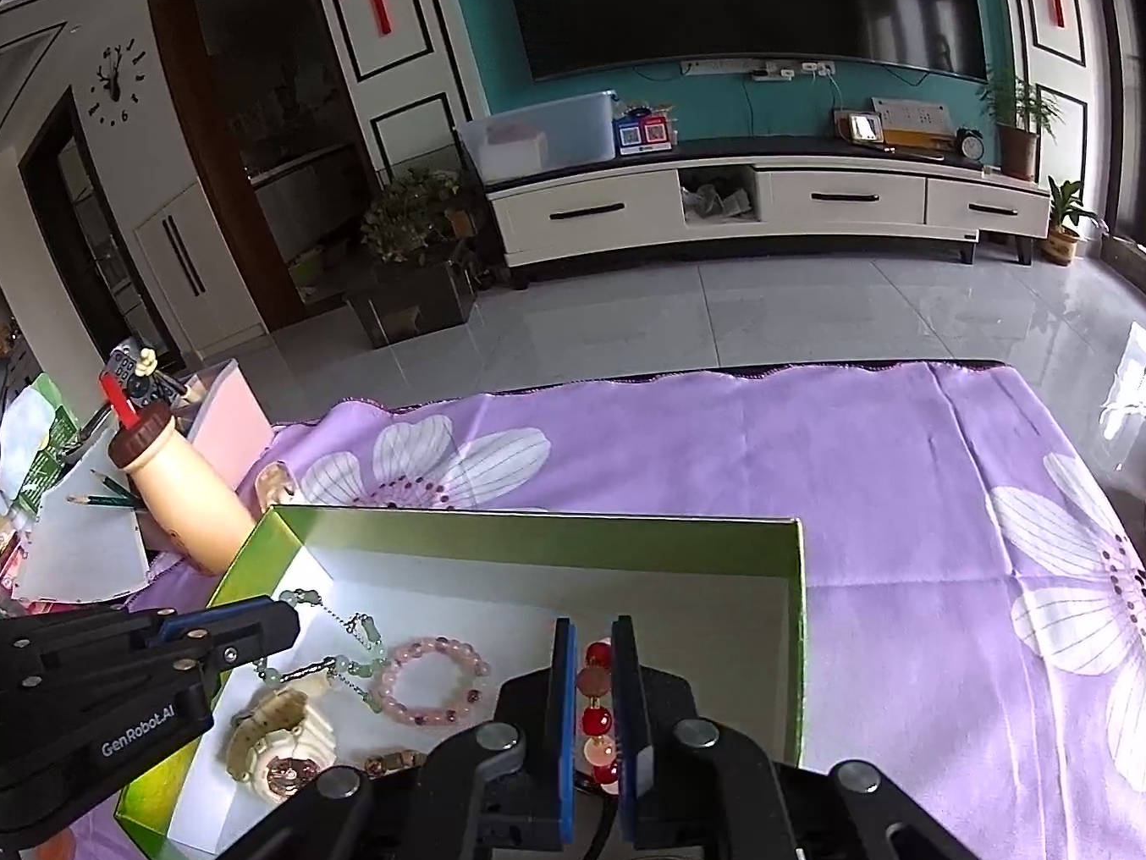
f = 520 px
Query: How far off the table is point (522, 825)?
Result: Its height is 142 mm.
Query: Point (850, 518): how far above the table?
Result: It's 0 mm up.
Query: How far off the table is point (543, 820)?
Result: Its height is 143 mm.
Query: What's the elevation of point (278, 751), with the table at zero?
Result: Its height is 39 mm.
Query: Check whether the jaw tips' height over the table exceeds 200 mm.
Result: No
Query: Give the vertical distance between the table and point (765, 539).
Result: Its height is 65 mm.
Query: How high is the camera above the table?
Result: The camera is at 220 mm.
